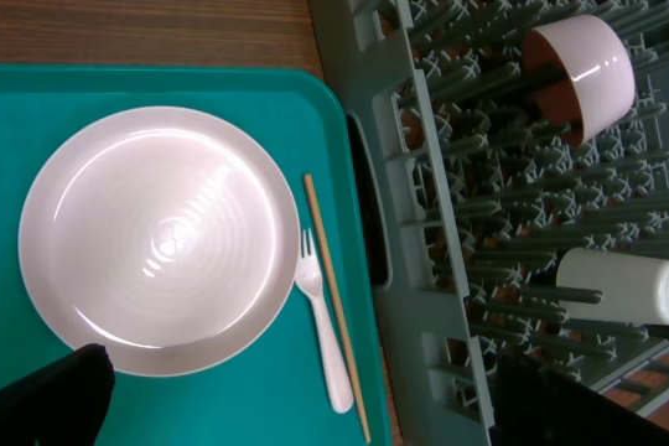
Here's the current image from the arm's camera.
the white fork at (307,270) from gripper fingertips = 235 mm
forward reach from the jaw tips to the white plate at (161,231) = 187 mm
the wooden stick observed depth = 338 mm
